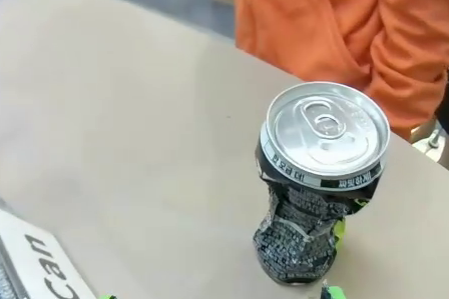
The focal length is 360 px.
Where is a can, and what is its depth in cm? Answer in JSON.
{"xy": [324, 137], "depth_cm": 15.0}
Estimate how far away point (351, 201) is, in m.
0.151
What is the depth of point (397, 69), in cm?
38.8
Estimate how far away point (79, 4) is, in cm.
60.2
